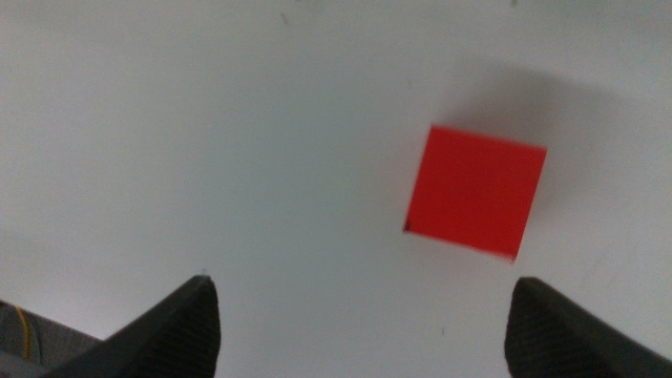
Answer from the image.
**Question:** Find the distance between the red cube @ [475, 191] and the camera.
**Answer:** 8 inches

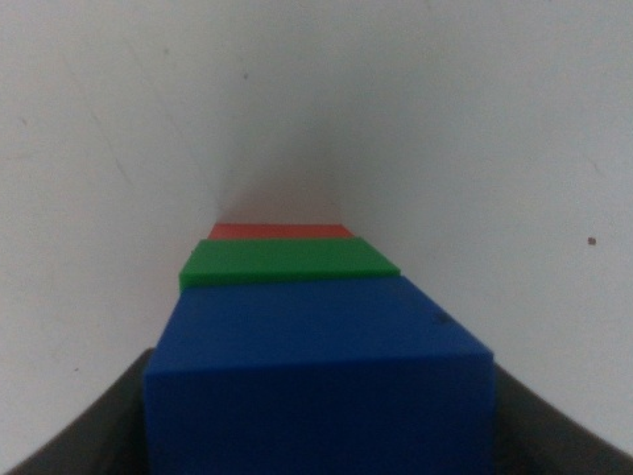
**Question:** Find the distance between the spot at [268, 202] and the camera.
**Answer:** 9 inches

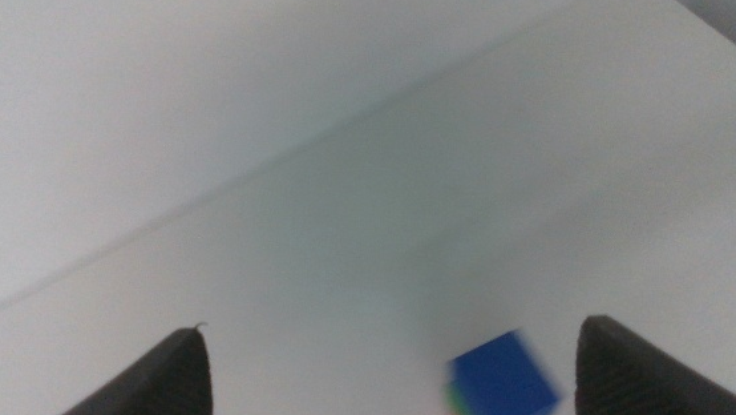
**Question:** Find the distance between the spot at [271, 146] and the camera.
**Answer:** 25 inches

